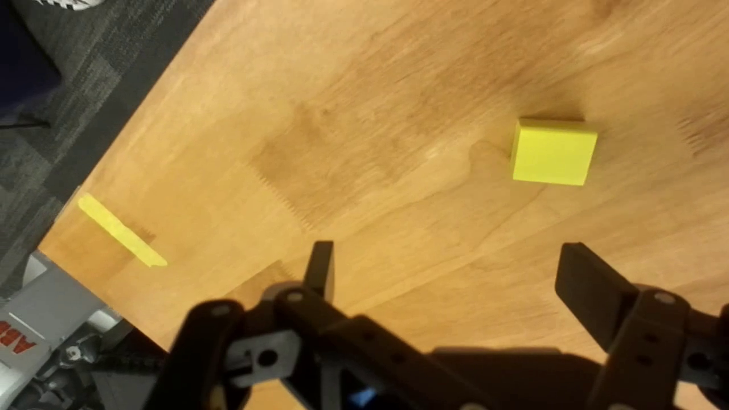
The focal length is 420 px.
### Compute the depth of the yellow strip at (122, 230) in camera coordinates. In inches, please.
Its depth is about 14.6 in.

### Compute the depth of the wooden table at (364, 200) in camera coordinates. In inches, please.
Its depth is about 11.1 in.

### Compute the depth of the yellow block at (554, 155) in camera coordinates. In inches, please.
Its depth is about 8.0 in.

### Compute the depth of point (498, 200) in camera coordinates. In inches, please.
Its depth is about 10.1 in.

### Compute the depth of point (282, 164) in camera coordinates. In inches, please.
Its depth is about 11.2 in.

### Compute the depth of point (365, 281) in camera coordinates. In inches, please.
Its depth is about 12.7 in.

